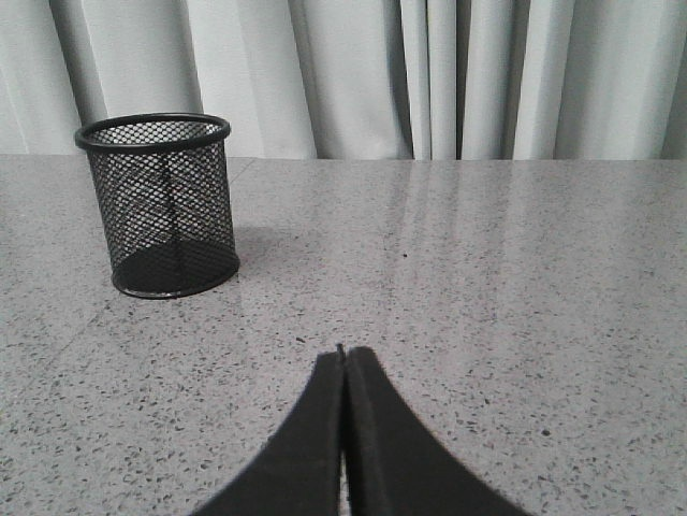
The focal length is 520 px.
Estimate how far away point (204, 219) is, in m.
0.319
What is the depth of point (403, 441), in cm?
7.7
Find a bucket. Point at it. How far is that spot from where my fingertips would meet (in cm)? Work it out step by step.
Where the fingertips would meet: pixel (350, 389), depth ≈ 11.7 cm
Bucket: pixel (162, 204), depth ≈ 30.1 cm
Ahead = object depth − fingertip depth = 30.1 − 11.7 = 18.4 cm
Right of the fingertips ≈ -10.6 cm
Down from the fingertips ≈ -5.6 cm
Total distance = √(ahead² + right² + down²) = √(18.4² + (-10.6)² + (-5.6)²) = 22.0 cm
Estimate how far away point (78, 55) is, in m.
0.612
